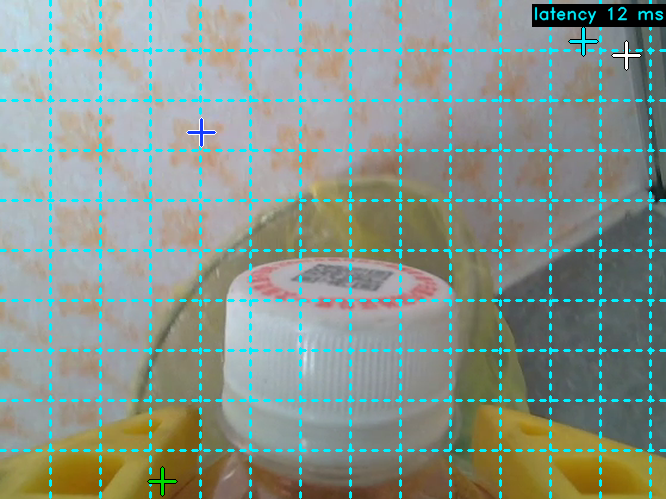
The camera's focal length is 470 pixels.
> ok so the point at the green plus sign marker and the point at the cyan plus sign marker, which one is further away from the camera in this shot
The point at the cyan plus sign marker.
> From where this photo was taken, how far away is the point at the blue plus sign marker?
16.9 inches.
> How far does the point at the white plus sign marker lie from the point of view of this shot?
18.6 inches.
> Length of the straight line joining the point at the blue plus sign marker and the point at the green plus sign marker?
15.6 inches.
